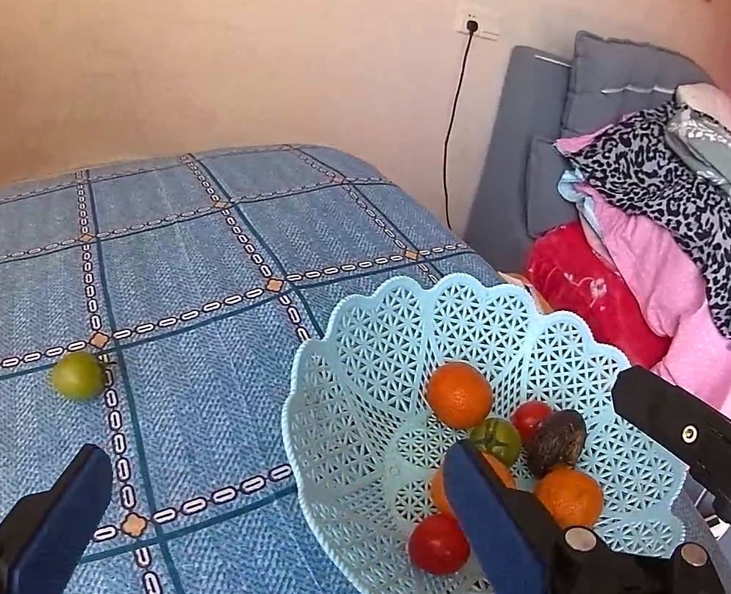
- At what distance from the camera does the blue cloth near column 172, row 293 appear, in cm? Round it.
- Approximately 30 centimetres
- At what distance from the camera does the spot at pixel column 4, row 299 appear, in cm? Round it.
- Approximately 26 centimetres
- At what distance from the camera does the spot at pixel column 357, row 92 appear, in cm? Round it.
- Approximately 119 centimetres
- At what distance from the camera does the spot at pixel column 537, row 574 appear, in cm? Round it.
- Approximately 7 centimetres
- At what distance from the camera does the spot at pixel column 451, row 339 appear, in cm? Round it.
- Approximately 28 centimetres
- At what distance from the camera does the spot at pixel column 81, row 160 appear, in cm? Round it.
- Approximately 92 centimetres
